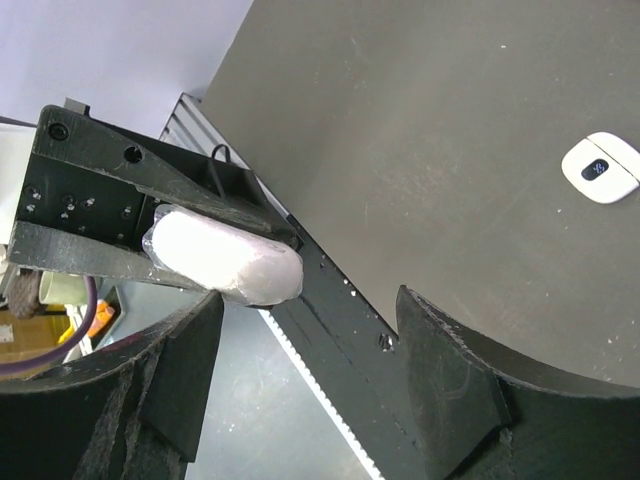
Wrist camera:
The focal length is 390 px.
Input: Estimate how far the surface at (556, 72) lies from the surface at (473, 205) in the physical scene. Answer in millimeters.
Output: 135 mm
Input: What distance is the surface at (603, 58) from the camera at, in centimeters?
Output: 32.4 cm
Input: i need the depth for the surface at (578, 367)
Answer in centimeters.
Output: 31.6 cm
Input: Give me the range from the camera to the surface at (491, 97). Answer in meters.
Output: 0.377 m
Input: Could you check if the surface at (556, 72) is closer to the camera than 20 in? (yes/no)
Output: yes
